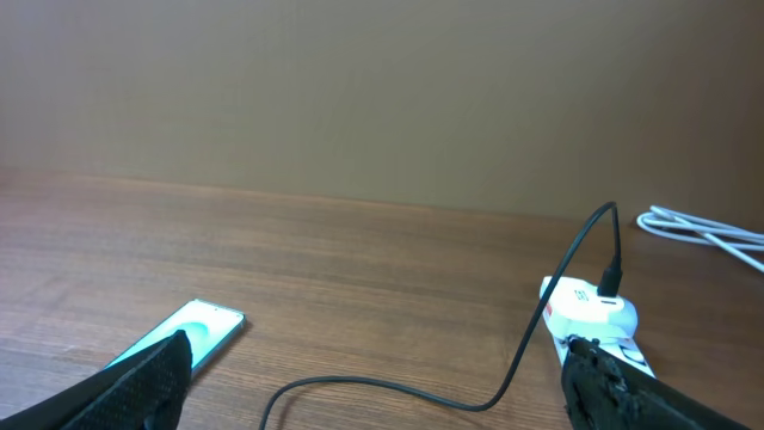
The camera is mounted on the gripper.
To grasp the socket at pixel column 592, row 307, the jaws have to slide right.
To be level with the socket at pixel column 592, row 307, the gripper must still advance 191 mm.
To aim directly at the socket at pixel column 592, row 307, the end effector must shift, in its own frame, down.
